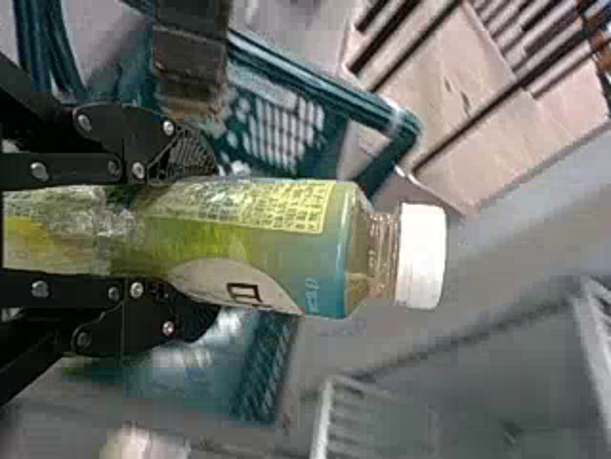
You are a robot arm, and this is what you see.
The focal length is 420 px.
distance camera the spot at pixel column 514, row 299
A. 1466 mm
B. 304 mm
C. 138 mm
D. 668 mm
B.
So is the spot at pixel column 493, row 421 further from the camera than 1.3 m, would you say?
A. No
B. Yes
A.
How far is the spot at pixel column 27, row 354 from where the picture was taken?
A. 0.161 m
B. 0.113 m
B.
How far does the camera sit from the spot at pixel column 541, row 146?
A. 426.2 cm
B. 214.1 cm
B.
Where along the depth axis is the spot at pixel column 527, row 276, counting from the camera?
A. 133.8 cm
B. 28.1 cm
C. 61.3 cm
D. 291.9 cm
B.
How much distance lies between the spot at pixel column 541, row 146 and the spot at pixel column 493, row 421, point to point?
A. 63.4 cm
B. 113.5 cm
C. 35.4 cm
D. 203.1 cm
D.
